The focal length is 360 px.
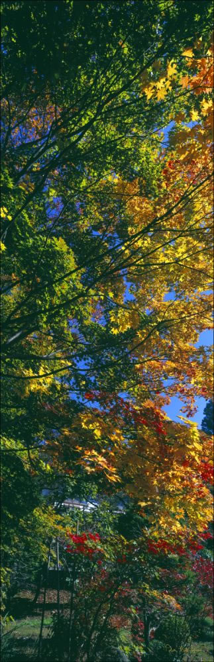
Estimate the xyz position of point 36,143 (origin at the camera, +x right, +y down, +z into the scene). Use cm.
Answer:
(-103, -272, 518)

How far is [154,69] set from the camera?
3678mm

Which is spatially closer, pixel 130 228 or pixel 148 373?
pixel 130 228

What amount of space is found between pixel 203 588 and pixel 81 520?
22.1 ft

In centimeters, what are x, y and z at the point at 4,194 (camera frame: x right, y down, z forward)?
(-112, -149, 391)

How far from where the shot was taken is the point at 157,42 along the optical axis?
3809 mm

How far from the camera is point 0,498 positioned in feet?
19.3

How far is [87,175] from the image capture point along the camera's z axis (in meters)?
5.47

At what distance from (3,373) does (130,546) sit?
13.5 feet

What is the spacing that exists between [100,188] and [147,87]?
2.58 m

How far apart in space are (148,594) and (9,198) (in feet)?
26.0

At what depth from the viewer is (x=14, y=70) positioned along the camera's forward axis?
144 inches

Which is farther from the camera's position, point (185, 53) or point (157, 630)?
point (157, 630)

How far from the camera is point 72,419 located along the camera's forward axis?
5.65 m

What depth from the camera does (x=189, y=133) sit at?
3049 mm

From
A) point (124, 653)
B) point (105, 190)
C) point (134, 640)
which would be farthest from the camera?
point (134, 640)

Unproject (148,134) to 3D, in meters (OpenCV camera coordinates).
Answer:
(0.56, -2.65, 4.80)

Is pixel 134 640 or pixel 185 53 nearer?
pixel 185 53

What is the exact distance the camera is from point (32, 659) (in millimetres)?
6805

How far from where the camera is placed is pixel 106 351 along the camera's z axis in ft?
23.5

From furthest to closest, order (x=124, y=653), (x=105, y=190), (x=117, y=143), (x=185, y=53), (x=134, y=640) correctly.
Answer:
(x=134, y=640) → (x=124, y=653) → (x=105, y=190) → (x=117, y=143) → (x=185, y=53)

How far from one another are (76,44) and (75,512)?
8.13m

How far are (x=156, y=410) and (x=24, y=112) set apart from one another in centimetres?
497
